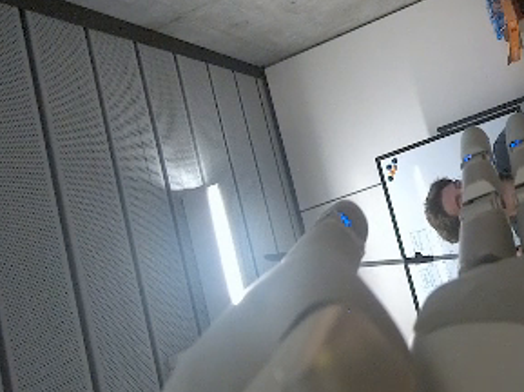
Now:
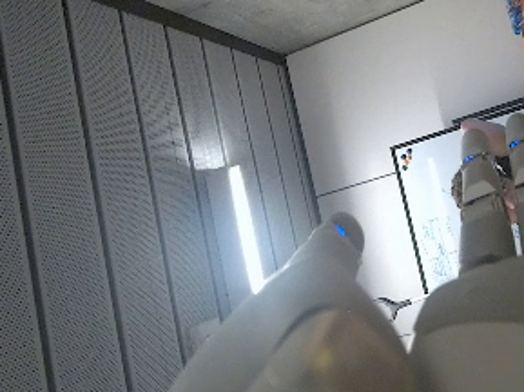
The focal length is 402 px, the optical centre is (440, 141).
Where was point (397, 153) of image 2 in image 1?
[383, 163]
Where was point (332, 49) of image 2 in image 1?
[312, 61]
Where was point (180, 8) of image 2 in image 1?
[150, 23]
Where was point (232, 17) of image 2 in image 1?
[207, 30]
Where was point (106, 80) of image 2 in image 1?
[71, 101]
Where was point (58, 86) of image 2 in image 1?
[18, 109]
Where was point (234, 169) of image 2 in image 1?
[213, 188]
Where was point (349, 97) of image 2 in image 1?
[330, 108]
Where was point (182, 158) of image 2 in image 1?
[156, 179]
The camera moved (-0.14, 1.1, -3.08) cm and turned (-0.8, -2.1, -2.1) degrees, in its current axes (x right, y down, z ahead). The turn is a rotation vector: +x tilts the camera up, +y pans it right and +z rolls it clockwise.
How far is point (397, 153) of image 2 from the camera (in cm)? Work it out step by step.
In image 1: (383, 163)
Lens distortion: small
Corrected for the turn = (383, 163) rotated by (0.8, 2.1, 2.1) degrees = (397, 155)
Parallax in y = 155 − 153 = 2 px, too small to triangulate
Depth ≈ 213.3 cm
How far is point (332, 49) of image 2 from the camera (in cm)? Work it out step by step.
In image 1: (312, 61)
Lens distortion: small, but non-square pixels can throw off triangulation
Depth ≈ 254.4 cm
